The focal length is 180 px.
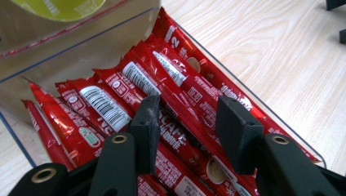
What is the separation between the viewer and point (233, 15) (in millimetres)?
275

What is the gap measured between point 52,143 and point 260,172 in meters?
0.106

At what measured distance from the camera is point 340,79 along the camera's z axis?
22.6 cm

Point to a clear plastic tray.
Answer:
(122, 41)

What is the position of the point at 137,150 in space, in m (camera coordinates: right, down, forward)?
(-0.014, 0.020, 0.068)

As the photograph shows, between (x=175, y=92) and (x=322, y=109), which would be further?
(x=322, y=109)

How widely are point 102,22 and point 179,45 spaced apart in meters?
0.054

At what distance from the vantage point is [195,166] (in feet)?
0.334

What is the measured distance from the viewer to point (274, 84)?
21.3 cm

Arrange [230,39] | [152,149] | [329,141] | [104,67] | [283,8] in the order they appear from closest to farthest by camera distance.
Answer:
[152,149]
[104,67]
[329,141]
[230,39]
[283,8]

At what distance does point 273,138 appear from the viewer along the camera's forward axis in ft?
0.219

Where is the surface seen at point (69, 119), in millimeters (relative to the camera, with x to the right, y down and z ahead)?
(-55, 11, 94)

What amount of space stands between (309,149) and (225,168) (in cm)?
14.4

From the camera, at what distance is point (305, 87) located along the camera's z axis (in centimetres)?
21.4

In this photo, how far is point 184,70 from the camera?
0.404 feet

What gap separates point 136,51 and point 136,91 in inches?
1.18

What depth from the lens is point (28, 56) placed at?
0.091 meters

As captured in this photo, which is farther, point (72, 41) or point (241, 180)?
point (72, 41)
